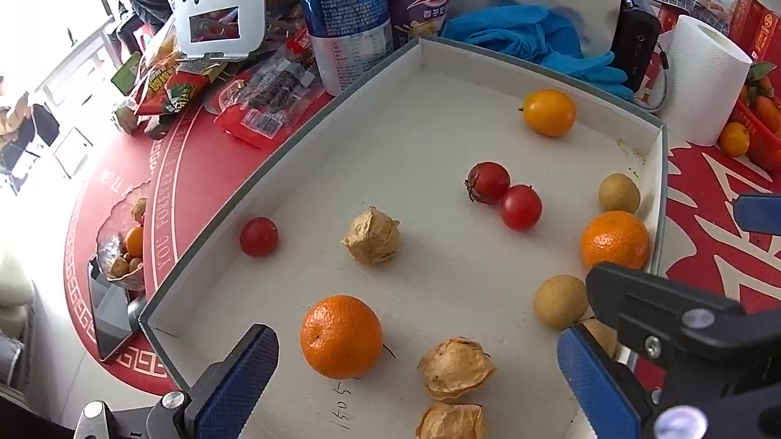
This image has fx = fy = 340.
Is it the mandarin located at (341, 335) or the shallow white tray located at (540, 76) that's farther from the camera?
The shallow white tray is the more distant one.

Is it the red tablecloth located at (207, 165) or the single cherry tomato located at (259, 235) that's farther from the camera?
The red tablecloth is the more distant one.

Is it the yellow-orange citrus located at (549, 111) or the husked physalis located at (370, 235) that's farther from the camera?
The yellow-orange citrus is the more distant one.

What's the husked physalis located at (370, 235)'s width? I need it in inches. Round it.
1 in, roughly.

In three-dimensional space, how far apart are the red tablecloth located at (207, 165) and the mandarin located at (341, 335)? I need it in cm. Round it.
Best guess: 20 cm.

